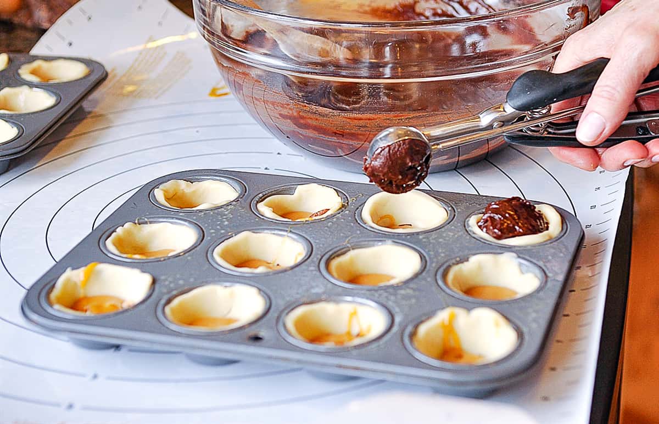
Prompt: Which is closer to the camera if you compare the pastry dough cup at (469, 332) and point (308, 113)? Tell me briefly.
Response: The pastry dough cup at (469, 332) is in front.

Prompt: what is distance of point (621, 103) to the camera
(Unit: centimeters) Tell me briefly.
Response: Estimated at 60.6 centimetres.

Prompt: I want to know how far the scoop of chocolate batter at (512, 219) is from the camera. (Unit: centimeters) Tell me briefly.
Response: Roughly 61.5 centimetres.

